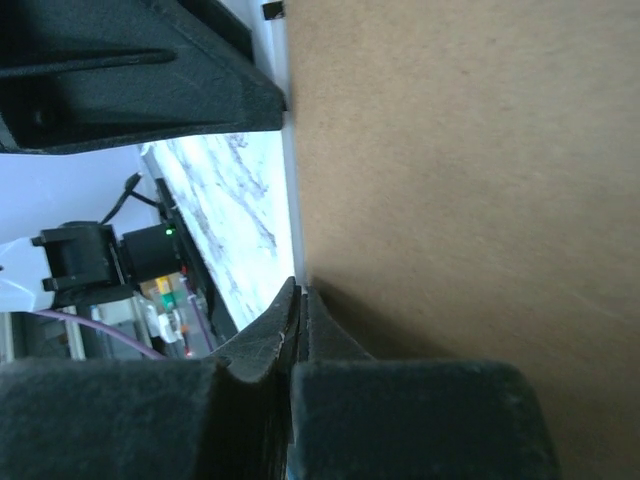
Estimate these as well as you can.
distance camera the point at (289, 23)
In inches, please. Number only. 4.6
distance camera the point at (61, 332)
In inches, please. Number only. 87.2
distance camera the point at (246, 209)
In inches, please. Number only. 9.2
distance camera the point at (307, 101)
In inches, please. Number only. 4.8
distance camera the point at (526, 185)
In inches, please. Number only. 2.7
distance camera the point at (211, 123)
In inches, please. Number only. 4.9
